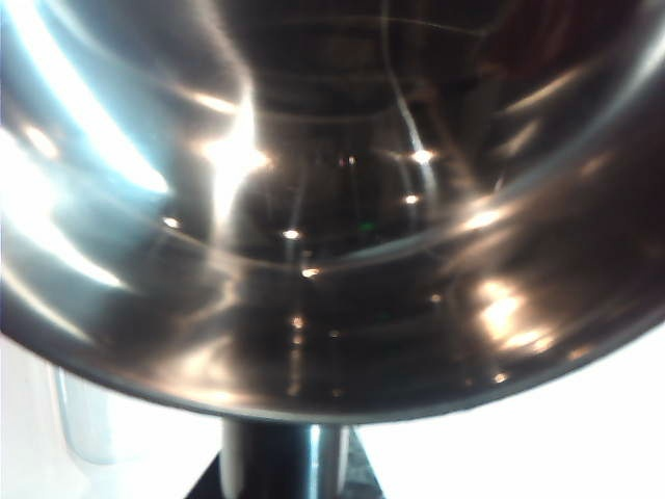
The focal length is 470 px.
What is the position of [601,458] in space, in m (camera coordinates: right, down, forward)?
(0.164, 0.131, 0.295)

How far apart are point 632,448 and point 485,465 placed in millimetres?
108

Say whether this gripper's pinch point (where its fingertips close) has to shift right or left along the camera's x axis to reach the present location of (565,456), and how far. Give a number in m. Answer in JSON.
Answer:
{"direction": "right", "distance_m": 0.147}

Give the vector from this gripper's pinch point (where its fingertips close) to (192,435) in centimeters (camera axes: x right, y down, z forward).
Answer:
(-5.9, 4.9, 12.4)

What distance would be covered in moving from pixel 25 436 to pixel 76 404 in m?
0.024

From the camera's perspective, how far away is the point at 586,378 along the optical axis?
29.1 centimetres

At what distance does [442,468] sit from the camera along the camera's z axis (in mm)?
263

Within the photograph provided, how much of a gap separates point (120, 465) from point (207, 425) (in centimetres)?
4.1

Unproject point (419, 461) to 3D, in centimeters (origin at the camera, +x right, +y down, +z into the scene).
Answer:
(4.4, 11.6, 25.8)

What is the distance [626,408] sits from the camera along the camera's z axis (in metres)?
0.301

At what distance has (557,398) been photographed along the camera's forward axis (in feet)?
0.940

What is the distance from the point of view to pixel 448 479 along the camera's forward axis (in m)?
0.264

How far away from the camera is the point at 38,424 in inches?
8.09

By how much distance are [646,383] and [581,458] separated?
0.067 metres

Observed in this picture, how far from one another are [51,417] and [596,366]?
298 mm

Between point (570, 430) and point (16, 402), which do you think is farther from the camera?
point (570, 430)

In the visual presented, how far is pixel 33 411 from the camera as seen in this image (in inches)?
8.07

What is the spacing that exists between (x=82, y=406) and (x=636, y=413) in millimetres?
320

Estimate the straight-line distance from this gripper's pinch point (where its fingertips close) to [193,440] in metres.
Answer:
0.147

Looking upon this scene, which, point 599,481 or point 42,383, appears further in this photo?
point 599,481

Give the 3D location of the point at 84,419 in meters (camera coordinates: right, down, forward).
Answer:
(-0.112, 0.076, 0.210)

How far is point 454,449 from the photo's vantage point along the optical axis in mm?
265

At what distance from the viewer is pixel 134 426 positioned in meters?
0.214

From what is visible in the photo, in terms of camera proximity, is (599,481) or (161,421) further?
(599,481)
